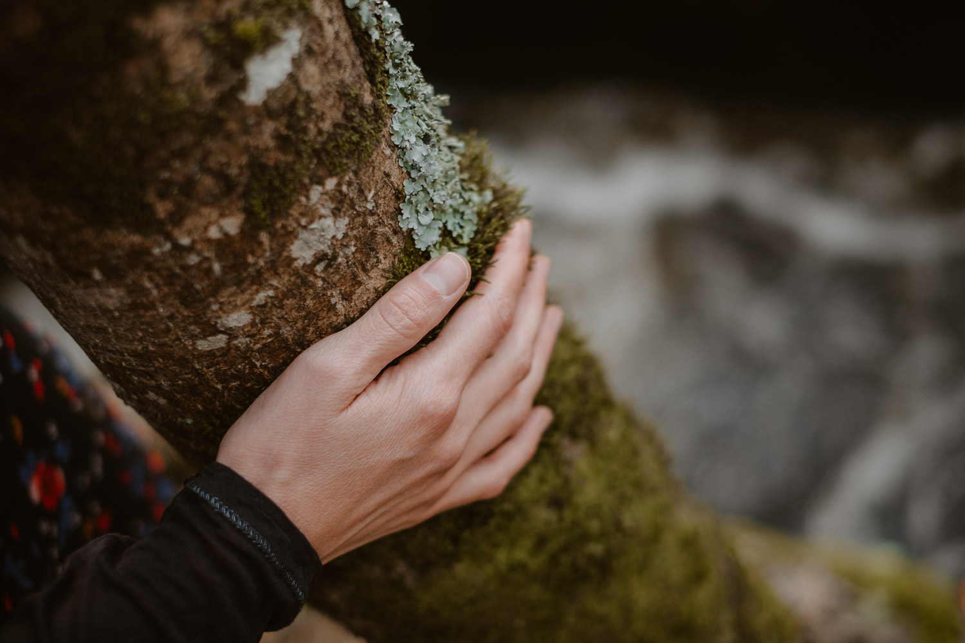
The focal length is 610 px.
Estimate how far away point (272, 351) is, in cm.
28.1
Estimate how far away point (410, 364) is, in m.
0.298
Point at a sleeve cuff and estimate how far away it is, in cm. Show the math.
Pixel: (260, 528)
Opposite edges: (206, 467), (310, 588)
Apparent span = √((310 - 206)² + (588 - 467)²) = 160 px
Actual span ≈ 6.8 cm
Depth = focal length × actual span / apparent span = 610 × 6.8 / 160 = 25.9 cm
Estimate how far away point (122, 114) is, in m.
0.208
